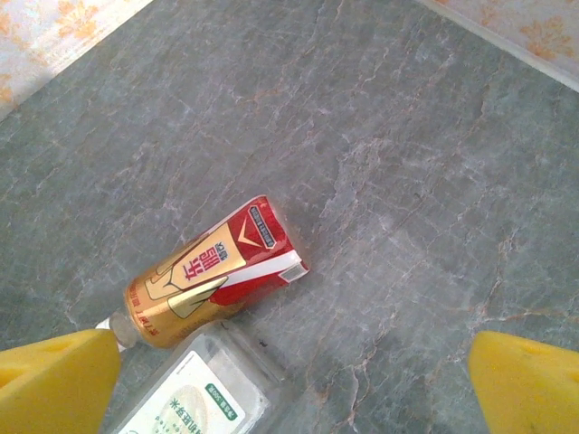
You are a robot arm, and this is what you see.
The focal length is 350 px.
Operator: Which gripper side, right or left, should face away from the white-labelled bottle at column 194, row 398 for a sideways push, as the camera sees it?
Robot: Right
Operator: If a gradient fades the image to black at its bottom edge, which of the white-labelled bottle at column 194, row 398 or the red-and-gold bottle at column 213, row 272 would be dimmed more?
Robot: The white-labelled bottle
